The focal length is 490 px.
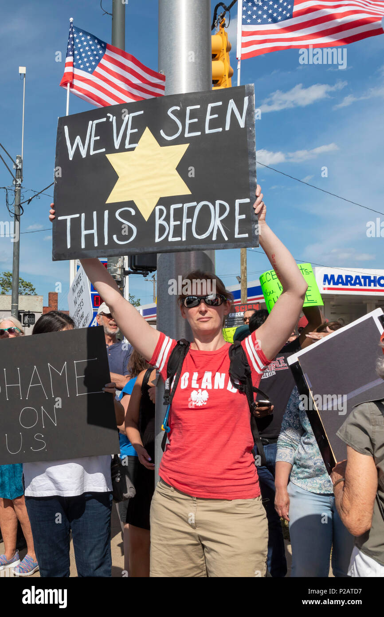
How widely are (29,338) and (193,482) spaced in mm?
1555

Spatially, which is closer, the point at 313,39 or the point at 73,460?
the point at 73,460

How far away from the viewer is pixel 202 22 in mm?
3125

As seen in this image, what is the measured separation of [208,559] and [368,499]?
87 cm

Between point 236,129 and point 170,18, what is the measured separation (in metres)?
1.10

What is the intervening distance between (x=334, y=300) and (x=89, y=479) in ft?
75.2

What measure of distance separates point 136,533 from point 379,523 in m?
2.09

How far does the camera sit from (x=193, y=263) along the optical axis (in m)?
3.00

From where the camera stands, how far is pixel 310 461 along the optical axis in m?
3.13

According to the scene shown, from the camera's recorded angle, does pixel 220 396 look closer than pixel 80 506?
Yes

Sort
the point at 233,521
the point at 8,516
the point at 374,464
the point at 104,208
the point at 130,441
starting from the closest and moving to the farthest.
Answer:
1. the point at 374,464
2. the point at 233,521
3. the point at 104,208
4. the point at 130,441
5. the point at 8,516

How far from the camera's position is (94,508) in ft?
9.89

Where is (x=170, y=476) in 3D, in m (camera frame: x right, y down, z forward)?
(-0.11, 0.84, 2.45)

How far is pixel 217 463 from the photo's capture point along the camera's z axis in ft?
7.66

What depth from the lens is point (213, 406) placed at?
239 cm

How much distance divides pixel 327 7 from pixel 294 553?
213 inches

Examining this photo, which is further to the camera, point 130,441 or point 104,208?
point 130,441

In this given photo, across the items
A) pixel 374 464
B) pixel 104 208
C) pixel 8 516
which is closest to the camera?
pixel 374 464

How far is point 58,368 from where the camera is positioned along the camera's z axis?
10.6 ft

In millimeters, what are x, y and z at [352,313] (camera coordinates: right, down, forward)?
(8686, 252, 26734)

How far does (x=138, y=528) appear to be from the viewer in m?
3.54

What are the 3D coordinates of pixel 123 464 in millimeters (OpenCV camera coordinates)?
(-522, 1188, 3762)

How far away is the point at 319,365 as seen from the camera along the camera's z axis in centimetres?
288
